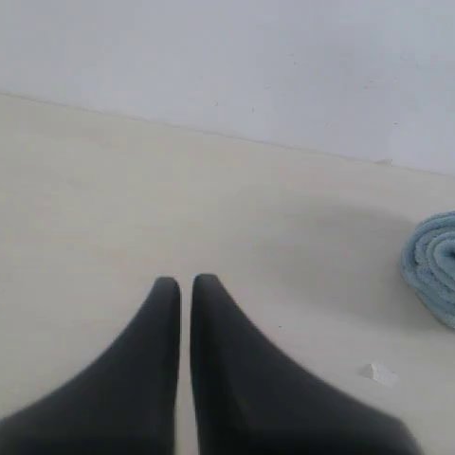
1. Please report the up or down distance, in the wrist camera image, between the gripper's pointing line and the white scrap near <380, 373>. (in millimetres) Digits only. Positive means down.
+167
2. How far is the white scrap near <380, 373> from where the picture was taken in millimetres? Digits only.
351
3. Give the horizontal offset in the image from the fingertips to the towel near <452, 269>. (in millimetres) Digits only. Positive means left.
-212
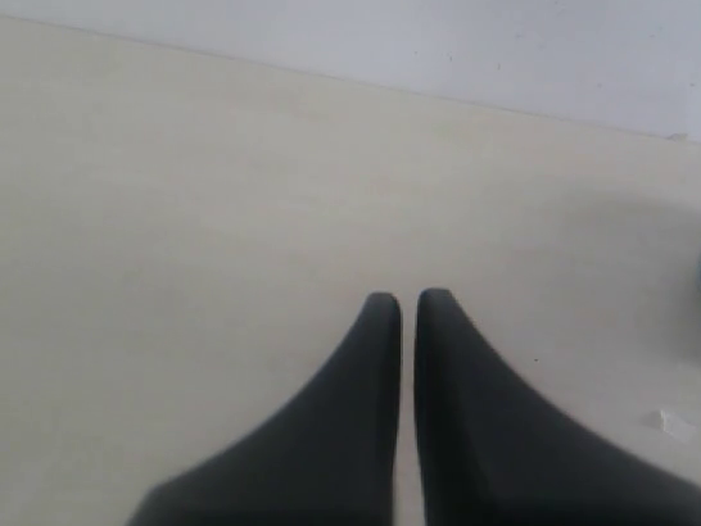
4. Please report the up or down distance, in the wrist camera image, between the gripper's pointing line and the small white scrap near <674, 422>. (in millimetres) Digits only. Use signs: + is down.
+167
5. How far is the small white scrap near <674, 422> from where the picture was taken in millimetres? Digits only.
351
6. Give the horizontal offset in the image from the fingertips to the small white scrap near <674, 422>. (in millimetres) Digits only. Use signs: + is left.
-145
